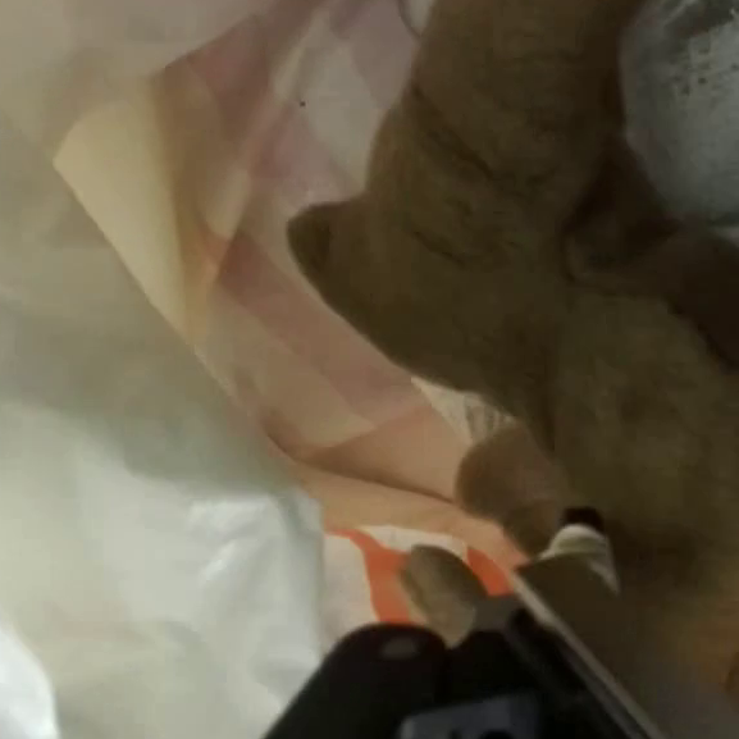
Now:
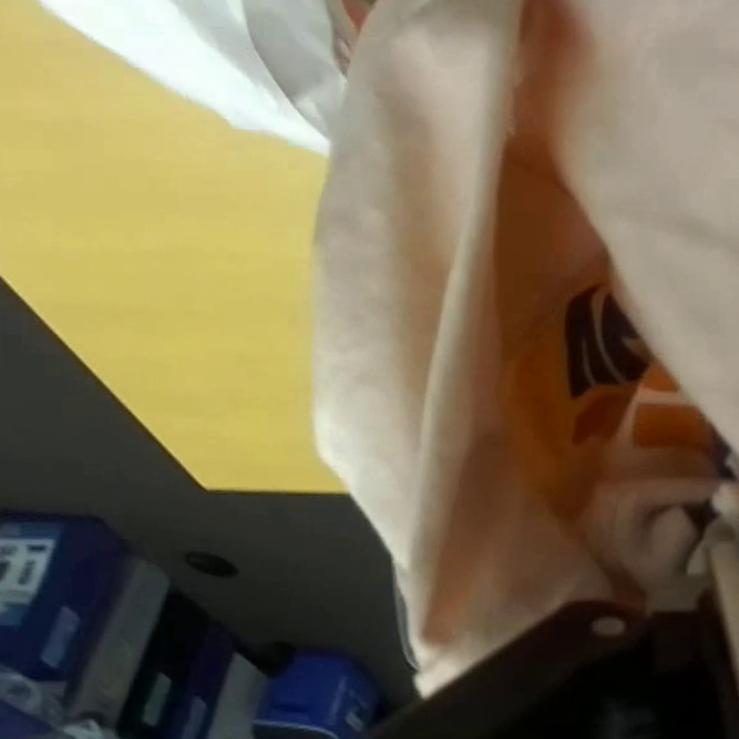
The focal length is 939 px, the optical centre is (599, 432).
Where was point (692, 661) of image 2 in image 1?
on the gripper
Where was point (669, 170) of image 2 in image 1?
out of view
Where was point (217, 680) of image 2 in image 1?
out of view
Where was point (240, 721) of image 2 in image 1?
out of view
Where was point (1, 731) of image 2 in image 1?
out of view
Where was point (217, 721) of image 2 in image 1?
out of view
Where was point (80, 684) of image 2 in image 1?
out of view
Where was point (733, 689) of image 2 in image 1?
on the gripper
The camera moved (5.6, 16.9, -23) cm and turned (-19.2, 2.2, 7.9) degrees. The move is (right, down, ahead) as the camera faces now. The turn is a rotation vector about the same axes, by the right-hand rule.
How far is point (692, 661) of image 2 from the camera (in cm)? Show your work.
In image 1: it moves with the camera, so can't triangulate
Depth by eye ~ 11.8 cm
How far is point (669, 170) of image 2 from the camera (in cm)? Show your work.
In image 1: out of view, so can't triangulate
Depth by eye ~ 13.6 cm
